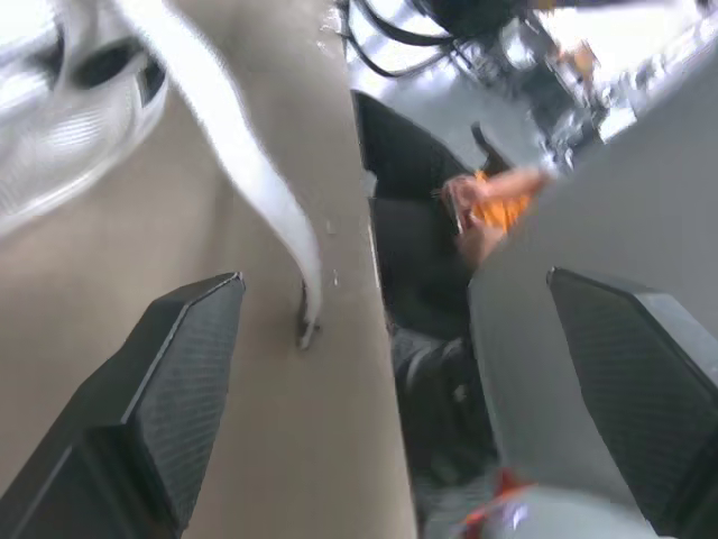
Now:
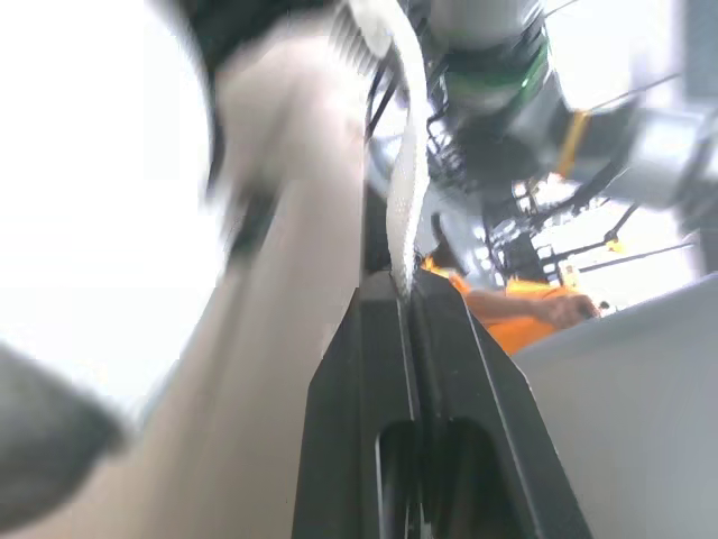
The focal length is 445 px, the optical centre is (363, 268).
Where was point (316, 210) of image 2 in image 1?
[302, 116]
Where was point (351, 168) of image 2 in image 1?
[335, 76]
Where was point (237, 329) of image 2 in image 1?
[235, 218]
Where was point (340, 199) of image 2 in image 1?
[328, 105]
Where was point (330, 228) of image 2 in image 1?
[321, 131]
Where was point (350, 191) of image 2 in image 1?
[338, 97]
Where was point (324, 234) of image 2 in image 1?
[316, 136]
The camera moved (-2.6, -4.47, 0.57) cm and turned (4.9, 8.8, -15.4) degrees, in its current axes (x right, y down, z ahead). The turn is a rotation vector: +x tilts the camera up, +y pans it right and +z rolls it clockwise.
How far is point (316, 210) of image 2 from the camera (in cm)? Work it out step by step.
In image 1: (302, 116)
Lens distortion: small
With the camera's turn undone = (302, 116) rotated by (-4.9, -8.8, 15.4) degrees = (272, 134)
Disparity in y = 134 - 210 = -76 px
Pixels from centre = 134 - 268 = -134 px
Depth = (focal length × move down - pixels from centre × move ahead) / disparity = (445 × (-4.47) - (-134) × 0.57) / (-76) = (-1989.15 - (-76.38)) / (-76) = -1912.77 / (-76) = 25.2 cm
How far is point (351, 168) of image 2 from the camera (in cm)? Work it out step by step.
In image 1: (335, 76)
Lens distortion: small
With the camera's turn undone = (335, 76) rotated by (-4.9, -8.8, 15.4) degrees = (315, 108)
Disparity in y = 108 - 168 = -60 px
Pixels from centre = 108 - 268 = -160 px
Depth = (focal length × move down - pixels from centre × move ahead) / disparity = (445 × (-4.47) - (-160) × 0.57) / (-60) = (-1989.15 - (-91.2)) / (-60) = -1897.95 / (-60) = 31.6 cm
